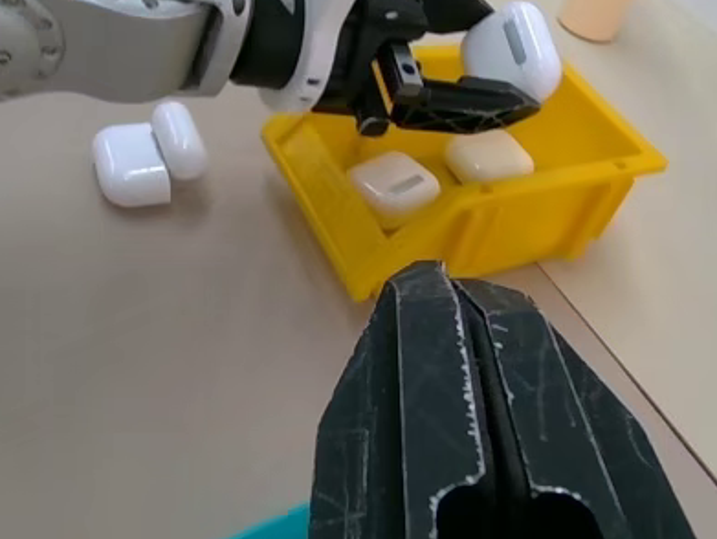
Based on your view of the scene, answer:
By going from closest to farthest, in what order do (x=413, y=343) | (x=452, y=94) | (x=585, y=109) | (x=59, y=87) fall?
(x=413, y=343)
(x=59, y=87)
(x=452, y=94)
(x=585, y=109)

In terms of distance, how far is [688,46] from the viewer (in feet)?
2.056

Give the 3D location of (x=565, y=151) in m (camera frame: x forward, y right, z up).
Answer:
(0.402, 0.117, 0.066)

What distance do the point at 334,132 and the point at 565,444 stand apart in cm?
32.8

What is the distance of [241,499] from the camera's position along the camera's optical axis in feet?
0.879

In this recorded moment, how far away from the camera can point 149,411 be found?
0.932 ft

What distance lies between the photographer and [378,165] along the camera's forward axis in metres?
0.379

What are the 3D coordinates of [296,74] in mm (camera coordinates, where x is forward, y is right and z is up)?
(268, -23, 72)

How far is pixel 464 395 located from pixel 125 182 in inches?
11.93

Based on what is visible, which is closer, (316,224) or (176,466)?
(176,466)

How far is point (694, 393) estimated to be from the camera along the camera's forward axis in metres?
0.349

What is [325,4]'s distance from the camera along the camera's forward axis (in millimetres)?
245

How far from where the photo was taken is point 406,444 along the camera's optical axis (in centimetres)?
6.1

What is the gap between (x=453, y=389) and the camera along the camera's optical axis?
0.065 metres

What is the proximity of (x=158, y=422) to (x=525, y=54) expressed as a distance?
0.215 m

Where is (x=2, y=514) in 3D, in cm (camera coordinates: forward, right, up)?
(24.7, -11.7, -8.1)

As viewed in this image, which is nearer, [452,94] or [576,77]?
[452,94]

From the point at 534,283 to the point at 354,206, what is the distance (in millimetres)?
111

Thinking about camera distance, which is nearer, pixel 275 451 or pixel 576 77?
pixel 275 451

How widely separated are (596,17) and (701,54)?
12.2 cm

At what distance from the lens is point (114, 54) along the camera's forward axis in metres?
0.239

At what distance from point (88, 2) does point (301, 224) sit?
0.545 feet

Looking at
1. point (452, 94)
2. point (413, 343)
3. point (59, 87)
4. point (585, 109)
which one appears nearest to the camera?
point (413, 343)
